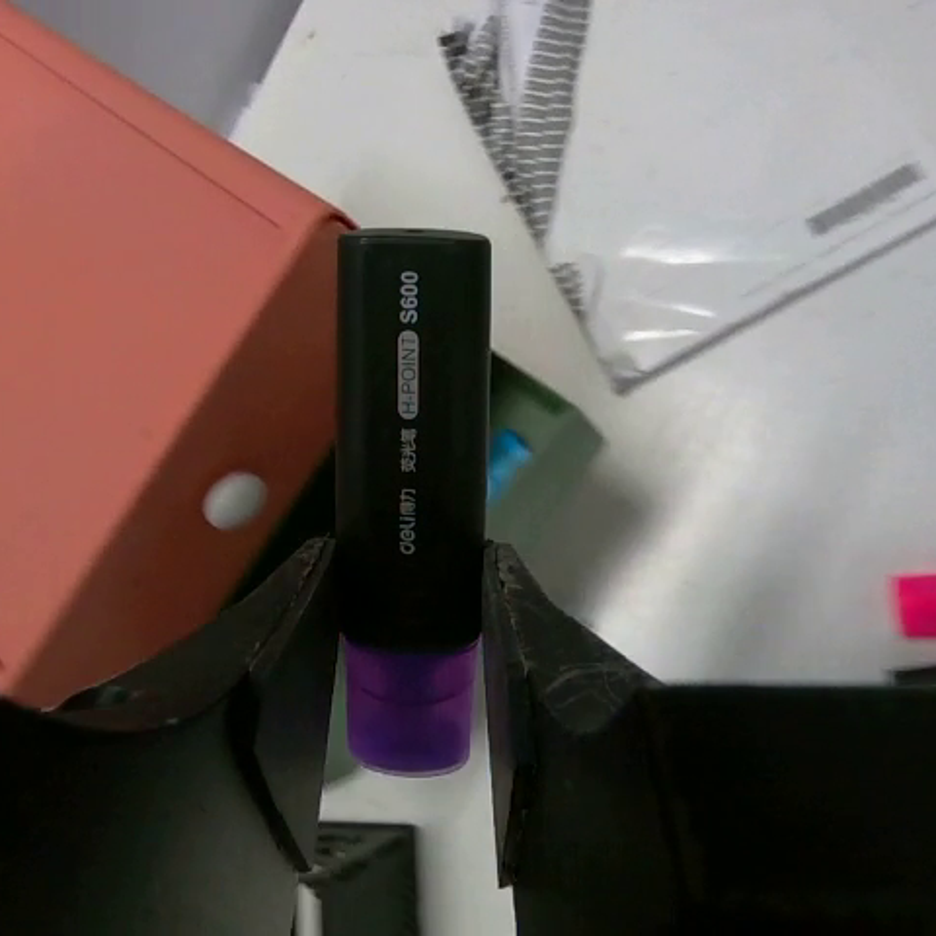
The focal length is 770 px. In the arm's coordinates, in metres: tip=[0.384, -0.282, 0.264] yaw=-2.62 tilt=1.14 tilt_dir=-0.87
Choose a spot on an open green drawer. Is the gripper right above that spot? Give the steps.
Open green drawer: at (543, 453)
Spot straight below the gripper: (412, 561)
Gap right in the image: about -0.002 m
Gap up in the image: about 0.047 m
Image right, in the arm's axes = (cos(yaw), sin(yaw)) = (cos(-2.62), sin(-2.62)) = (-0.867, -0.498)
Image up, in the arm's axes = (-sin(yaw), cos(yaw)) = (0.498, -0.867)
Move = gap right * image right + gap up * image up = -0.002 * (-0.867, -0.498) + 0.047 * (0.498, -0.867) = (0.025, -0.040) m
Target = tip + move = (0.384, -0.282) + (0.025, -0.040) = (0.409, -0.322) m
Distance to move = sqrt(0.025^2 + (-0.040)^2) = 0.047 m
Lined up (within 0.02 m)? 0.047 >= 0.02, so no
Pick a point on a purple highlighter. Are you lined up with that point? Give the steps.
Purple highlighter: at (410, 429)
Spot straight below the gripper: (412, 561)
Gap right in the image: about 0.011 m
Gap up in the image: about 0.019 m
Image right, in the arm's axes = (cos(yaw), sin(yaw)) = (cos(-2.62), sin(-2.62)) = (-0.867, -0.498)
Image up, in the arm's axes = (-sin(yaw), cos(yaw)) = (0.498, -0.867)
Move = gap right * image right + gap up * image up = 0.011 * (-0.867, -0.498) + 0.019 * (0.498, -0.867) = (0.000, -0.022) m
Target = tip + move = (0.384, -0.282) + (0.000, -0.022) = (0.384, -0.304) m
Distance to move = sqrt(0.000^2 + (-0.022)^2) = 0.022 m
Lined up (within 0.02 m)? 0.022 >= 0.02, so no
